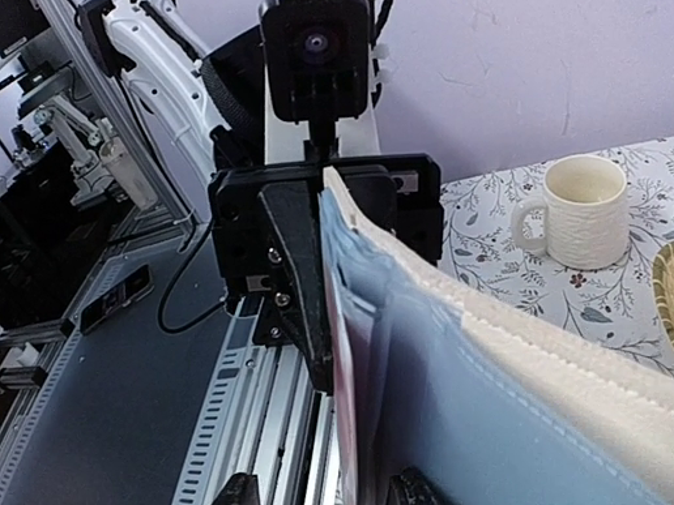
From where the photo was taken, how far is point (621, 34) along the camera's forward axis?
49.9 centimetres

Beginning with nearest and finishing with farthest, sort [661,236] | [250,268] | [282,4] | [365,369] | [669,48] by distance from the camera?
[365,369] < [282,4] < [250,268] < [661,236] < [669,48]

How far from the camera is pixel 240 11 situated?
0.549m

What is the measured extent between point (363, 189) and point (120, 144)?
0.878 meters

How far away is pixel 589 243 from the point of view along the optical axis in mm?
396

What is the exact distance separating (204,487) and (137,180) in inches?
28.74

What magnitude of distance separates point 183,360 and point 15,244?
3270 millimetres

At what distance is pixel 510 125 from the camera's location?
2.047 feet

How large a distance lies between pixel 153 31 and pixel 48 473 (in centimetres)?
55.7

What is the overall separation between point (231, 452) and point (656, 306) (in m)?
0.426

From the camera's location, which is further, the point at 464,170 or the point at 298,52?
the point at 464,170

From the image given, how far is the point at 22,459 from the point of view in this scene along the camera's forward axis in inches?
19.52

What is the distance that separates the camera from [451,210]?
578mm

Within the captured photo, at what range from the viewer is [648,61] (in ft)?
1.683

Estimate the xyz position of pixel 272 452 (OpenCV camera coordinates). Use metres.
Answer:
(-0.061, 0.193, 0.398)

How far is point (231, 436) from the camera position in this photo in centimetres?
42.5

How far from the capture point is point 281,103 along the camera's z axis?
0.157 metres

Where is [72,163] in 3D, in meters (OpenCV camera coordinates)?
(-0.794, -0.273, 1.162)

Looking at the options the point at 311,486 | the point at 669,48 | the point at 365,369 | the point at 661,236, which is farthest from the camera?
the point at 669,48

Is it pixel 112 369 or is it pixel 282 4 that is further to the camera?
pixel 112 369

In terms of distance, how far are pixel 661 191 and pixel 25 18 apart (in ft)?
3.532

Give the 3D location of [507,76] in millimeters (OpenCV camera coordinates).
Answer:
(246, -253, 575)

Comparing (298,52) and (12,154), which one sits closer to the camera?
(298,52)
